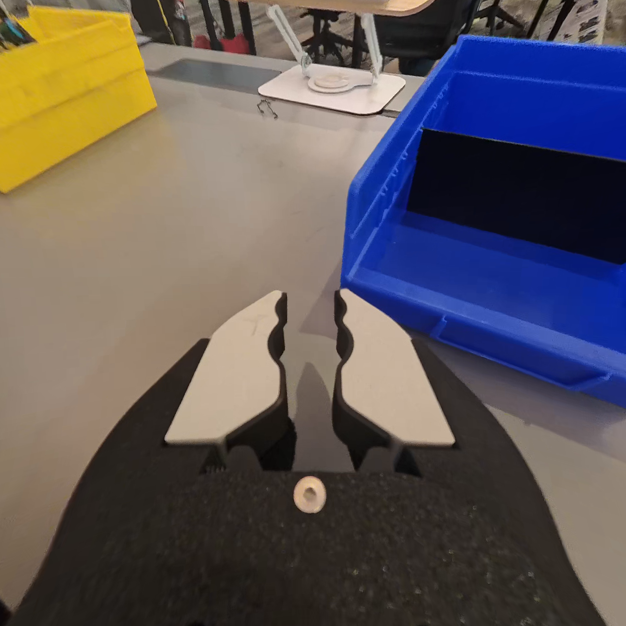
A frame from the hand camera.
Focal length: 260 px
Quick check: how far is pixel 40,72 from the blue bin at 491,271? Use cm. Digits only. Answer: 52.9
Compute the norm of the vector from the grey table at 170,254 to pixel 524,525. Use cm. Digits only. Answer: 28.7
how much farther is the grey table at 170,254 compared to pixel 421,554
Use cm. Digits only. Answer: 21.1
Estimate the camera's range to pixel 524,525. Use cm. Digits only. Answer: 4.9
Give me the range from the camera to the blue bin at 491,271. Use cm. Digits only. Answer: 22.5
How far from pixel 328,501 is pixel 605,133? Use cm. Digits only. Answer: 41.2
